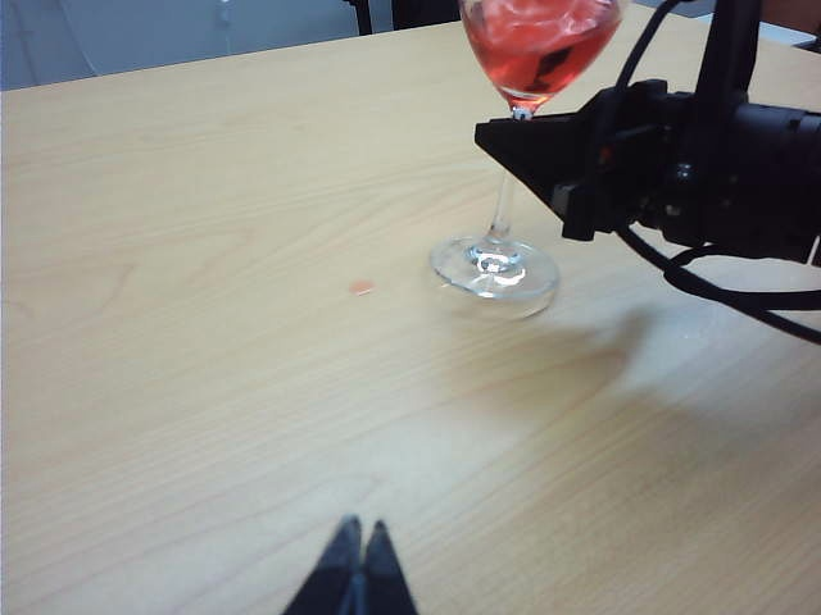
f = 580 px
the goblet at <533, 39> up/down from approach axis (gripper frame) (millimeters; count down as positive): -60
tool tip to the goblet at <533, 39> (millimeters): 219
